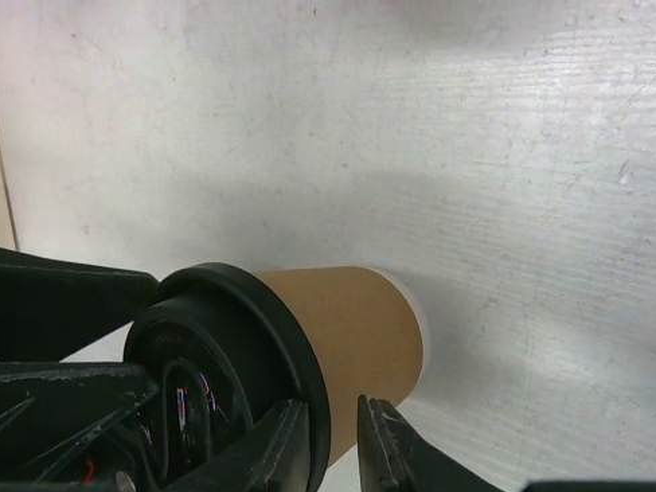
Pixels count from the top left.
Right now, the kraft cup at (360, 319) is 4 centimeters from the gripper tips.
